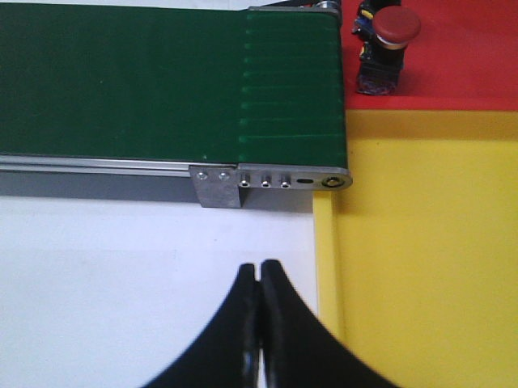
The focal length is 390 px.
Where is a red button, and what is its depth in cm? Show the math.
Position in the image: (396, 23)
Edge pixels: (372, 24), (420, 24)
Span in pixels = 420 - 372 = 48 px
Physical span ~ 3.7 cm
Distance from the camera = focal length * physical span / span in pixels = 390 * 3.7 / 48 = 30.1 cm
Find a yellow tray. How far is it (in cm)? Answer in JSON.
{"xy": [418, 242], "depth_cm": 32.1}
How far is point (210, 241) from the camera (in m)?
0.331
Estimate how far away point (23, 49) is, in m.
0.328
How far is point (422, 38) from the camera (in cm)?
42.3
